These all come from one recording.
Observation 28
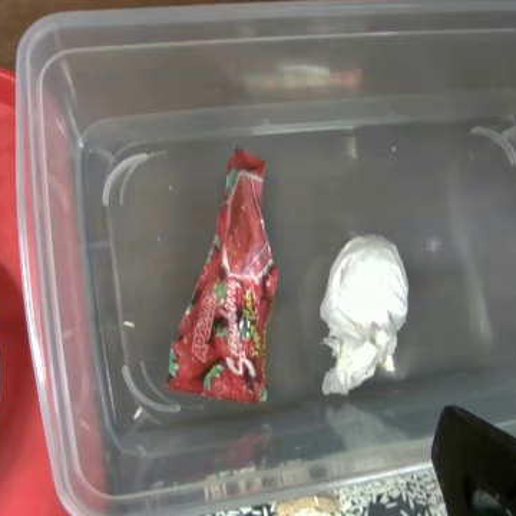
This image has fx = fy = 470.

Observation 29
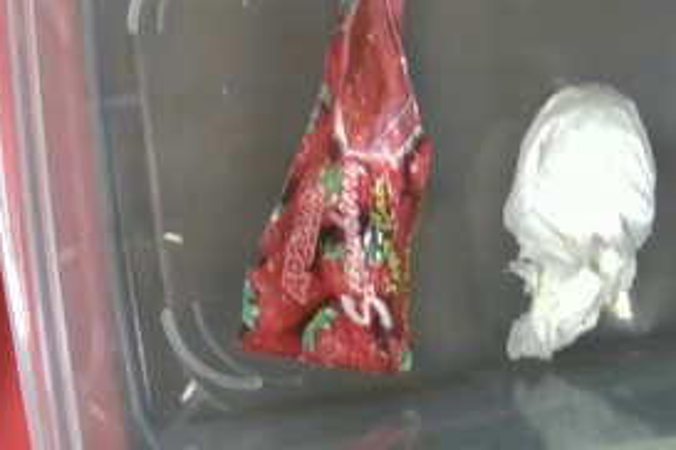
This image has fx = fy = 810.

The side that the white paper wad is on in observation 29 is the right.
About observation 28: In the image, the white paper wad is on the right.
